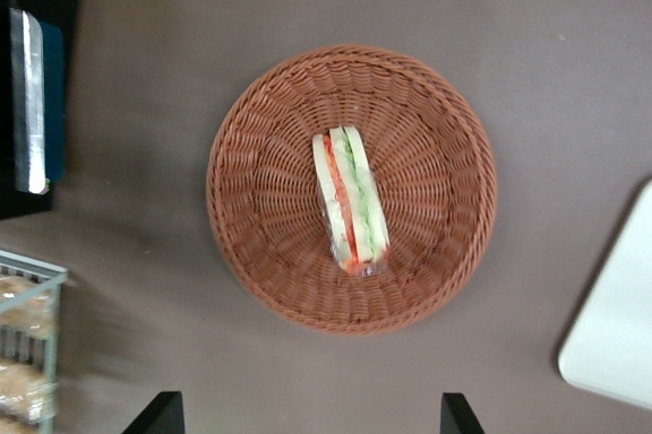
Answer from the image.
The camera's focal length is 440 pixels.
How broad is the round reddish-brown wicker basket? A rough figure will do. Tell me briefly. Around 29 centimeters across.
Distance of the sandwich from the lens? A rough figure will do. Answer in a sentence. It's about 40 centimeters away.
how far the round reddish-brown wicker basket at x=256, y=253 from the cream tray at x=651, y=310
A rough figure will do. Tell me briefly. Looks like 46 centimeters.
